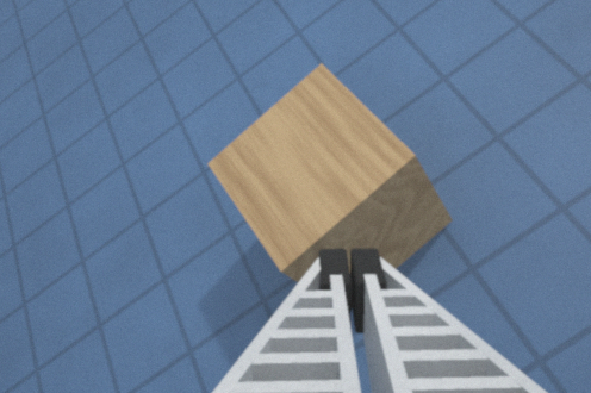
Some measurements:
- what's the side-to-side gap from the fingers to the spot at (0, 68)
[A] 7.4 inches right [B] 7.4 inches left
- B
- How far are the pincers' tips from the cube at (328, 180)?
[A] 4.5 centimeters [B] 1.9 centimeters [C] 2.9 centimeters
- C
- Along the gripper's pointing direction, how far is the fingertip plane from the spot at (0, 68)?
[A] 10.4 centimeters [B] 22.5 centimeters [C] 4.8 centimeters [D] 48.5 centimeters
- B
